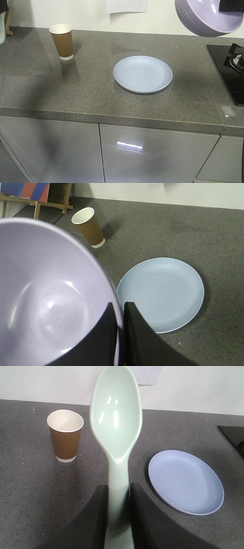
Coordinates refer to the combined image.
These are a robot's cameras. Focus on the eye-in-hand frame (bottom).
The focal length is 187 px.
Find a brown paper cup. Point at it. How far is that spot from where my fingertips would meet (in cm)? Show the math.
Where the fingertips would meet: at (119, 496), depth ≈ 12.0 cm
Brown paper cup: at (65, 435), depth ≈ 45.3 cm
Forward = object depth − fingertip depth = 45.3 − 12.0 = 33.3 cm
Right of the fingertips ≈ -13.1 cm
Down from the fingertips ≈ -6.4 cm
Straight-line distance = √(forward² + right² + down²) = √(33.3² + (-13.1)² + (-6.4)²) = 36.4 cm
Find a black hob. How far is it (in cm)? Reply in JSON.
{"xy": [233, 438], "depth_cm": 78.5}
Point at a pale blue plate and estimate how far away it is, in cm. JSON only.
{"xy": [185, 481], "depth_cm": 56.9}
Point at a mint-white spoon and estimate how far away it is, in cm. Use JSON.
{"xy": [116, 416], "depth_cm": 13.4}
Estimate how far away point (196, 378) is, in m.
0.77
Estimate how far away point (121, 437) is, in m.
0.13
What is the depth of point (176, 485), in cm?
55.0
